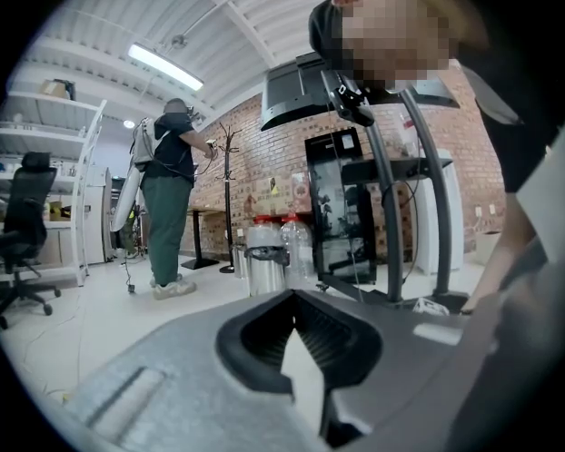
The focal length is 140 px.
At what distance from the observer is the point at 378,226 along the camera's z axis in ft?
3.128

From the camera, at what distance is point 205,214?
1.811m

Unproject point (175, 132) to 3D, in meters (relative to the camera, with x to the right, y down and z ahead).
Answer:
(-0.696, -0.605, 0.649)

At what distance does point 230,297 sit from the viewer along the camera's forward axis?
2.484 ft

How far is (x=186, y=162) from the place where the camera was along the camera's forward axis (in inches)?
30.11

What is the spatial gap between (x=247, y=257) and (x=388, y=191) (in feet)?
2.187

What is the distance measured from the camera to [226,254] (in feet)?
5.573

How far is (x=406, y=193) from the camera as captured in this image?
0.846 metres

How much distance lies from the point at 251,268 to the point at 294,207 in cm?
46.8

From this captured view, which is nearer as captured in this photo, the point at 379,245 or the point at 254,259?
the point at 254,259

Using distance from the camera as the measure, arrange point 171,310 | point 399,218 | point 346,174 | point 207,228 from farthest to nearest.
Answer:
point 207,228, point 171,310, point 346,174, point 399,218

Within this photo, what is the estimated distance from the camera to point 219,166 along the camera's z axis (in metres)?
1.752

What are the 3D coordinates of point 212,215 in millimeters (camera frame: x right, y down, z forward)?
(-1001, -146, 1825)

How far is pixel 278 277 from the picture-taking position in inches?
27.71

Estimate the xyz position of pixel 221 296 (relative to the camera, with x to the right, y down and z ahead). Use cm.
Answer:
(-38.1, 43.9, 76.1)

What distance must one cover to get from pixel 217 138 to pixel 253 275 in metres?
2.118

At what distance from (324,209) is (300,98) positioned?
614 mm

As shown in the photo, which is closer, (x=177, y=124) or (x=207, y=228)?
(x=177, y=124)

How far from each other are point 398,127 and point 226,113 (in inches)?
90.91

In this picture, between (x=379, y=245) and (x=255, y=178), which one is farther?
(x=255, y=178)

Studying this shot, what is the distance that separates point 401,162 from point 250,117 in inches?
73.96

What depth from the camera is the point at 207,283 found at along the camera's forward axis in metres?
0.960

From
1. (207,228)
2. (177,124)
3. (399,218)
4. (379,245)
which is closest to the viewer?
(399,218)
